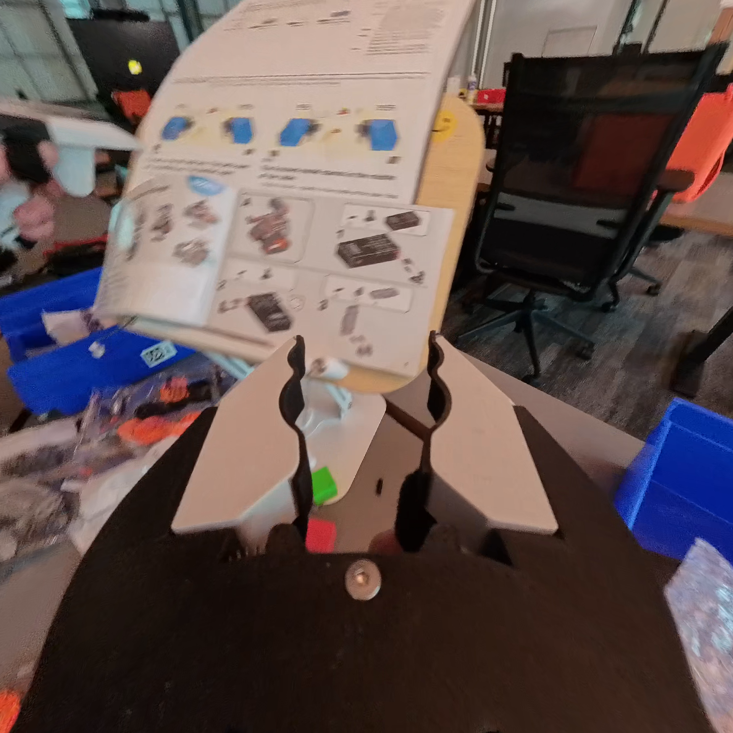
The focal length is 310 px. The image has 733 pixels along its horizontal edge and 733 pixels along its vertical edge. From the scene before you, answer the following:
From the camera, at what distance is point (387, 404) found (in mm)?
428

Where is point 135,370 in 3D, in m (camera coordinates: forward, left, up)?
(0.460, 0.345, -0.006)

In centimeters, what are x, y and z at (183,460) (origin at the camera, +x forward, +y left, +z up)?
(7.4, 4.4, -2.2)

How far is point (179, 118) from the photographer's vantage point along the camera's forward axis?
29.6cm

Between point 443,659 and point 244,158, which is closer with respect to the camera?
point 443,659

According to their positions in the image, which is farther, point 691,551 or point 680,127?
point 680,127

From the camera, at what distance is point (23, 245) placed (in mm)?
311

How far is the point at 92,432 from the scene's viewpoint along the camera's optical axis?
393mm

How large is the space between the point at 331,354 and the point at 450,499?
0.178 m

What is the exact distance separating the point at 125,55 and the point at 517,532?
277.35 inches

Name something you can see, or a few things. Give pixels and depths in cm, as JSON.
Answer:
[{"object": "black office chair", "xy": [575, 198], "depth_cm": 98.3}, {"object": "bubble-wrap bag", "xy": [706, 619], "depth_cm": 20.3}, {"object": "sheet", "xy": [301, 119], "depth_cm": 26.2}, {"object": "red cube", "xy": [320, 535], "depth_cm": 28.5}, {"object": "green cube", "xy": [325, 484], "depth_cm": 31.8}]

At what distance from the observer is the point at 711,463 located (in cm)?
28.9

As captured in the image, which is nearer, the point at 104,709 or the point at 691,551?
the point at 104,709

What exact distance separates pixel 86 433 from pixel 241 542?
1.547 ft

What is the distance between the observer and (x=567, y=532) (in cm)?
6.0

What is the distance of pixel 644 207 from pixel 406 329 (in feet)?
3.641

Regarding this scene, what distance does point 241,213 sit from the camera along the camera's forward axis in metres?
0.266

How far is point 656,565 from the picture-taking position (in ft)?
0.905
